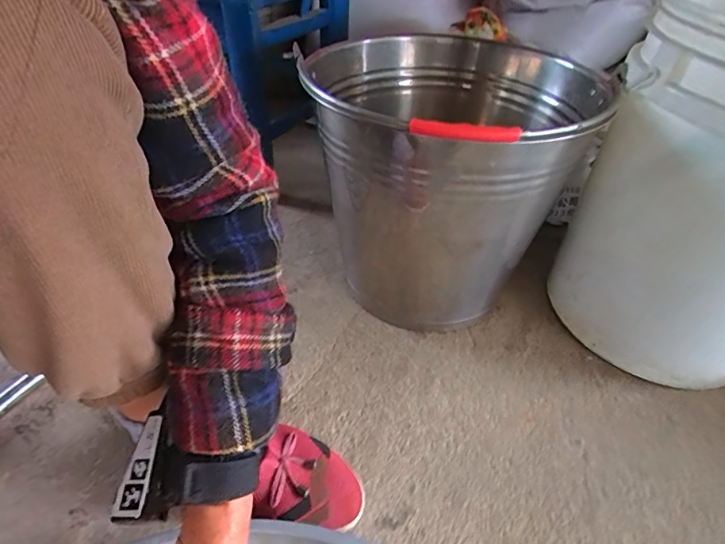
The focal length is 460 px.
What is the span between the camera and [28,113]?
0.516 feet

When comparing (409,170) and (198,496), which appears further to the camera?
(409,170)

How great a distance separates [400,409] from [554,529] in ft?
0.625

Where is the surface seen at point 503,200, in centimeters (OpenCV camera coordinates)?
(13.5, -6.9, 44.0)

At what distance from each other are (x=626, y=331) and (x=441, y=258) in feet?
0.834

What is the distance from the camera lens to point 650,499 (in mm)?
470

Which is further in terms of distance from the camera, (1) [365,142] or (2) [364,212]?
(2) [364,212]

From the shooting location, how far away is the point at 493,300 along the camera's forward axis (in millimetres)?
659

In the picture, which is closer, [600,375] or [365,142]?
[365,142]

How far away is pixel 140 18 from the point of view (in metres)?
0.198

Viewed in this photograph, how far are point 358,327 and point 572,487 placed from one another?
12.12 inches

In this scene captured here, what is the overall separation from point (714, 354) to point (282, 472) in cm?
48.0

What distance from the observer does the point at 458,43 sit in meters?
0.580

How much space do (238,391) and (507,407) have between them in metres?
0.368

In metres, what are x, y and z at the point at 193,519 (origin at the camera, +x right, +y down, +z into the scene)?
(-0.102, 0.150, 0.277)

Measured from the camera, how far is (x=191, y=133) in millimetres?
247

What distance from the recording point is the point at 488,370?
1.907 ft

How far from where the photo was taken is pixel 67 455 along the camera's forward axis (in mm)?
484

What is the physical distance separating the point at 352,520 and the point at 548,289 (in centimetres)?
41.3

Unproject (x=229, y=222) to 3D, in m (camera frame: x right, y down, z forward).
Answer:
(-0.085, -0.032, 0.293)

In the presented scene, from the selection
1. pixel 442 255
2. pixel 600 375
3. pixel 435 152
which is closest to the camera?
pixel 435 152

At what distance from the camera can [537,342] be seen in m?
0.617

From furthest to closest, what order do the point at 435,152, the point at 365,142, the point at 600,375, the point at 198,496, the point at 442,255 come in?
the point at 600,375 → the point at 442,255 → the point at 365,142 → the point at 435,152 → the point at 198,496
